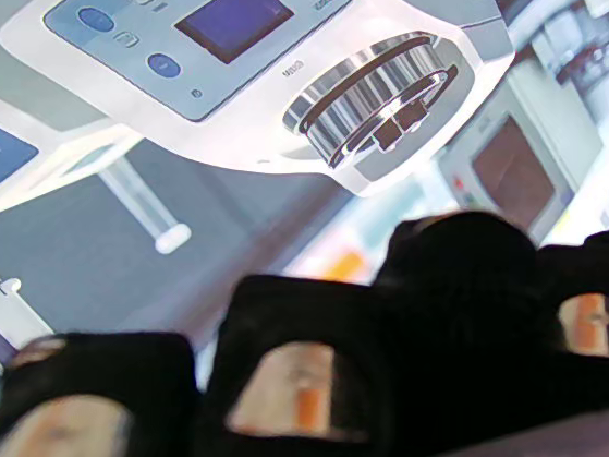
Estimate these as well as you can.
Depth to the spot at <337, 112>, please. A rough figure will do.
Looks like 78cm.
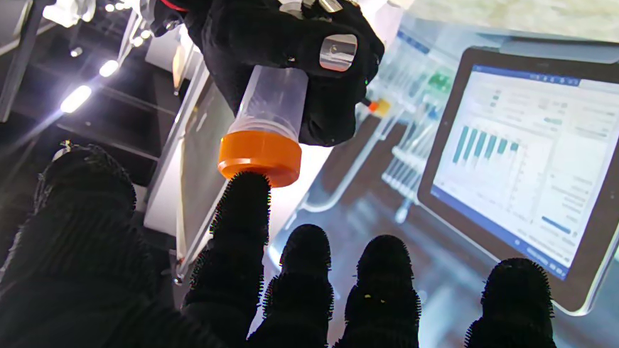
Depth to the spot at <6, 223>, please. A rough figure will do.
Looks like 319cm.
